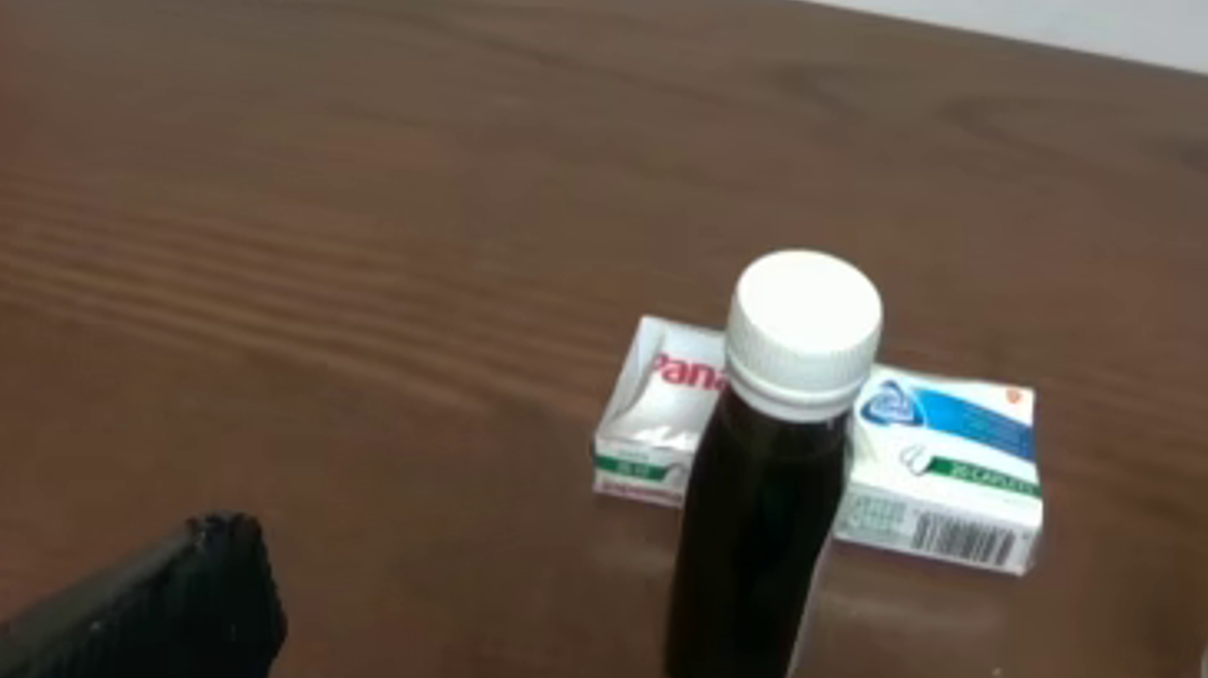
Operator: Does the white cap measure less than 71 mm from side to side? Answer yes or no.
Robot: Yes
